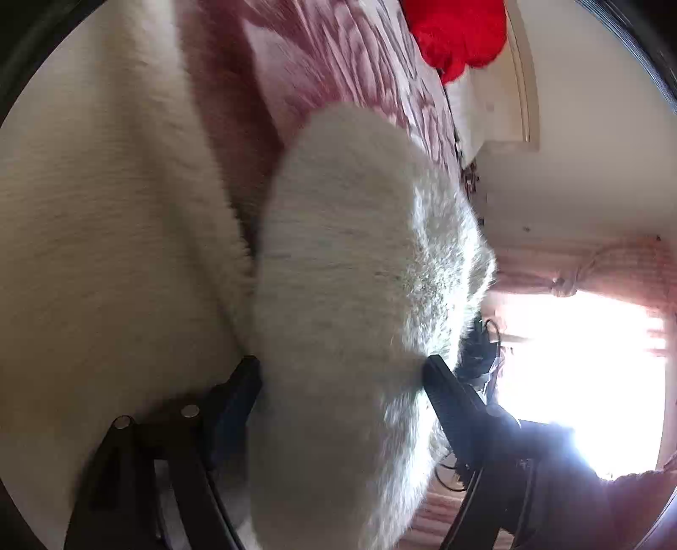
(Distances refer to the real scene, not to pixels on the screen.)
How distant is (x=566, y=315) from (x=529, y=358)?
353 mm

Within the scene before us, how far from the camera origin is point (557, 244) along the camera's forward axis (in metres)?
1.417

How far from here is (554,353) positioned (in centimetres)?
116.5

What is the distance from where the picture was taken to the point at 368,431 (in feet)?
0.276

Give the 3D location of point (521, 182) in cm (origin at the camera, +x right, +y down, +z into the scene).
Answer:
(117.5, -67.4, 132.9)

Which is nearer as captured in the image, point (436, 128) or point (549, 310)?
point (436, 128)

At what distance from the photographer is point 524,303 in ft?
4.186

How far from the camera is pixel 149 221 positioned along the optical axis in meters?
0.065

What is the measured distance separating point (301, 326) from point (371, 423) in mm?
44

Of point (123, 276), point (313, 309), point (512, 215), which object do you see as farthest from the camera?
point (512, 215)

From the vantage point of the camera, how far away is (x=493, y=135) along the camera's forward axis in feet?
3.713

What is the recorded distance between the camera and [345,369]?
89 mm

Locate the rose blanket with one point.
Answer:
(338,63)

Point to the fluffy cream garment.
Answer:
(360, 296)

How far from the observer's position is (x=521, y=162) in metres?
1.210

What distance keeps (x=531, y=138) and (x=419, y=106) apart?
119.9 centimetres

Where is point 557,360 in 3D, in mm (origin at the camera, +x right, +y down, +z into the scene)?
(1310, 455, 1152)

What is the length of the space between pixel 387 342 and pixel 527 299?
1589mm

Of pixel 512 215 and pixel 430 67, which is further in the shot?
pixel 512 215
